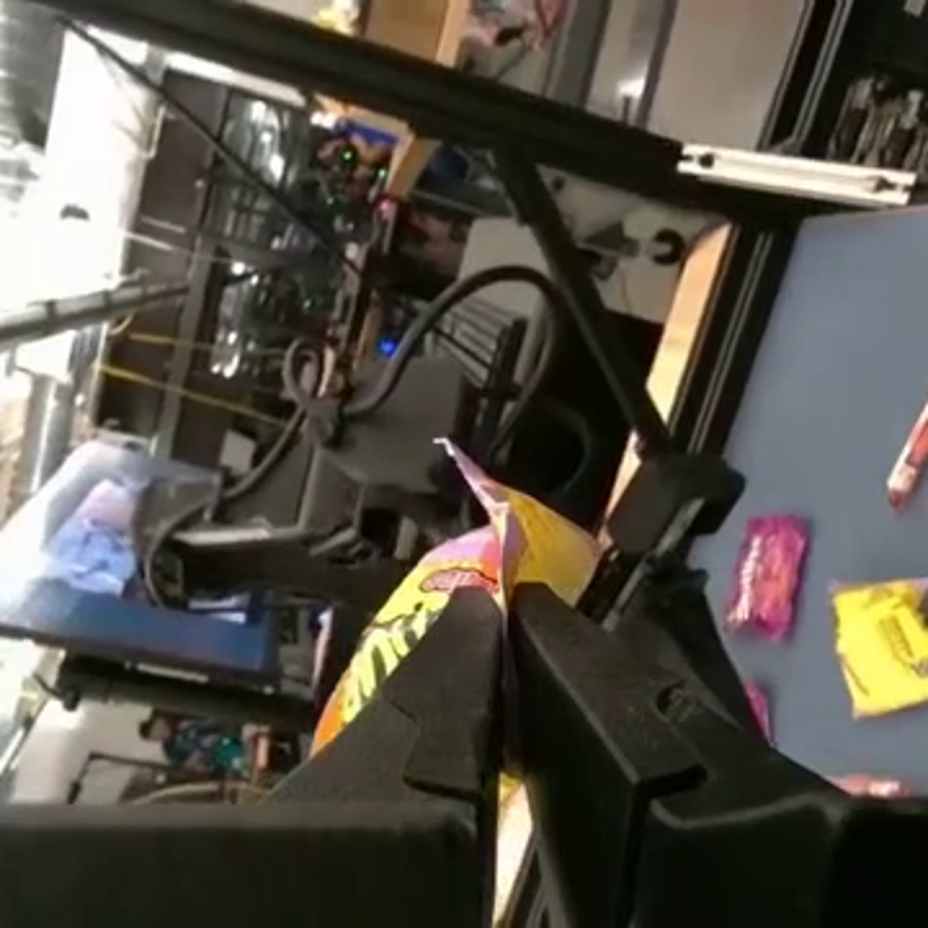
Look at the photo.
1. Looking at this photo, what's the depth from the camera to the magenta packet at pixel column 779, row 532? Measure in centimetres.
roughly 54.2 centimetres
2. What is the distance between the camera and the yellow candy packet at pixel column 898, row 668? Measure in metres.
roughly 0.408 metres
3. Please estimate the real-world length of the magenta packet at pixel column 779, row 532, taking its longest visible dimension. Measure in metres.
roughly 0.076 metres
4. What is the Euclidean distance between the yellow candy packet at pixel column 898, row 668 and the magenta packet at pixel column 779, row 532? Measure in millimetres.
roughly 146 millimetres
